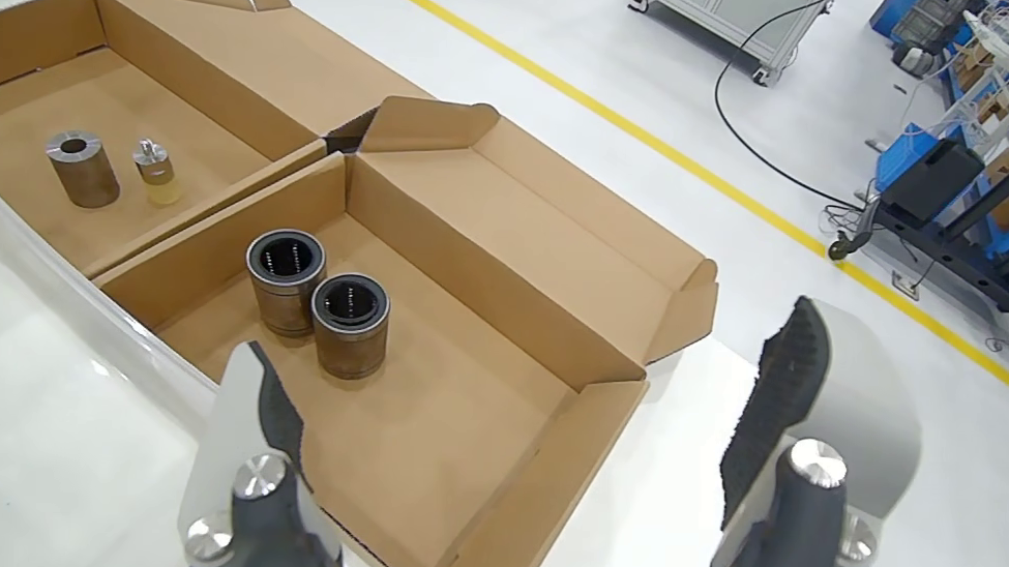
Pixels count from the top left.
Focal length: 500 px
**Give your best guess for how wide the cylinder is. Use cm.**
4.0 centimetres

**Would you mind estimating how wide the bearings is (cm)?**
4.9 centimetres

**Please estimate the real-world length of the cylinder, taking its longest visible dimension. Use cm.**
6.1 centimetres

**Figure out the length of the bearings. Use cm.**
8.2 centimetres

**Camera-to-cylinder range (cm)?**
37.3 centimetres

